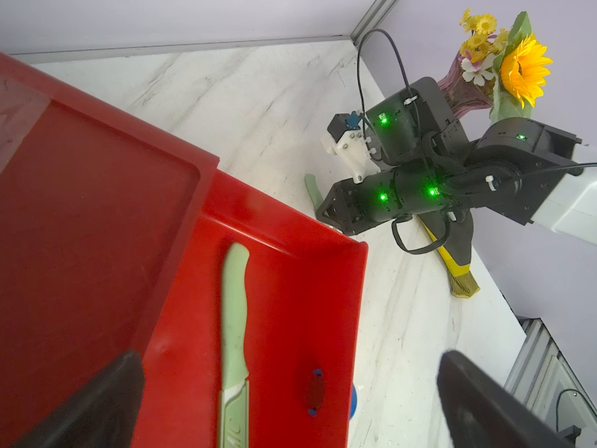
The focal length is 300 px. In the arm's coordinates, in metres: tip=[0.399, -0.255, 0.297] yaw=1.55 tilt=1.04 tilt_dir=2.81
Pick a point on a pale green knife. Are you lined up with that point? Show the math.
Pale green knife: at (234, 300)
Spot straight below the gripper: (203, 369)
Gap right in the image ≈ 0.013 m
Gap up in the image ≈ 0.040 m
Image right, in the arm's axes = (cos(yaw), sin(yaw)) = (cos(1.55), sin(1.55)) = (0.021, 1.000)
Image up, in the arm's axes = (-sin(yaw), cos(yaw)) = (-1.000, 0.021)
Move = gap right · image right + gap up · image up = 0.013 · (0.021, 1.000) + 0.040 · (-1.000, 0.021) = (-0.040, 0.014) m
New position = tip + move = (0.399, -0.255) + (-0.040, 0.014) = (0.359, -0.241) m
Length of the move = √((-0.040)² + 0.014²) = 0.042 m
Lined up (within 0.02 m)? 0.042 ≥ 0.02, so no
